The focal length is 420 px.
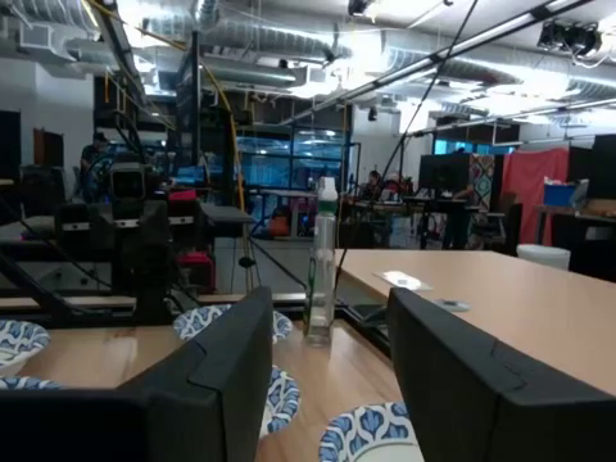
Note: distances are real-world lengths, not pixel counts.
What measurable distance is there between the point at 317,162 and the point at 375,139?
0.893m

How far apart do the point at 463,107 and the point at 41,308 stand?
20.030 feet

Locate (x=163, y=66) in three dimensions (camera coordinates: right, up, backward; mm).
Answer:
(-1778, 2026, -5037)

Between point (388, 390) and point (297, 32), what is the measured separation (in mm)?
4753

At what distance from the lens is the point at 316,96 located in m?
5.818

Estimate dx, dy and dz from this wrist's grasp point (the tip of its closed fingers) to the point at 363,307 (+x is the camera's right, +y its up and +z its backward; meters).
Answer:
(0.107, -0.137, -0.748)

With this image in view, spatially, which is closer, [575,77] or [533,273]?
[533,273]

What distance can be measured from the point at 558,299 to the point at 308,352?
25.16 inches

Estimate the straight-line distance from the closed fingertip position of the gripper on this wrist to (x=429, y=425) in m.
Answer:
0.038

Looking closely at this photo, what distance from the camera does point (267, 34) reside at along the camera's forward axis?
476.5cm

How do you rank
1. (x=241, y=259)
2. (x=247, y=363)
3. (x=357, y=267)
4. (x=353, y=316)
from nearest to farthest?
(x=247, y=363)
(x=353, y=316)
(x=357, y=267)
(x=241, y=259)

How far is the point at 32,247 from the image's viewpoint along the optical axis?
99.0 centimetres

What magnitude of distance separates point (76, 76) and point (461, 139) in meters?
5.047

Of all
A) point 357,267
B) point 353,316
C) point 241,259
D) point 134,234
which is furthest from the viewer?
point 241,259

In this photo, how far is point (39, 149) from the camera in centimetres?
442.9

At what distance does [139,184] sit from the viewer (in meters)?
0.582

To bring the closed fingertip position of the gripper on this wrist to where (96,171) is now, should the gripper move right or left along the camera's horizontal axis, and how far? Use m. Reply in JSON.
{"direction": "left", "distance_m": 0.332}

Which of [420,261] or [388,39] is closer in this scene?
[420,261]

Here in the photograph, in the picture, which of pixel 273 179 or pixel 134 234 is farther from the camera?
pixel 273 179

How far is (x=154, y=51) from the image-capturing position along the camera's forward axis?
16.338 ft

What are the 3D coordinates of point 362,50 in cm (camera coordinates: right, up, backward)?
(63.2, 210.6, -490.0)

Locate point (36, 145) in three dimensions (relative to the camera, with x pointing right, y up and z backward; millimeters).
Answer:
(-2980, 937, -4413)

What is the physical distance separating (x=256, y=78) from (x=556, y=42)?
11.438 ft

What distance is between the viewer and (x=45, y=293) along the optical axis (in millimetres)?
659

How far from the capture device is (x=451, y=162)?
4.564 meters

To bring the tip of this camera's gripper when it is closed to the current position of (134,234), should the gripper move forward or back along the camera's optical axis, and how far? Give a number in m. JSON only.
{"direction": "forward", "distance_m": 0.461}

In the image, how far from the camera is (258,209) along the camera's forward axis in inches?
223.89
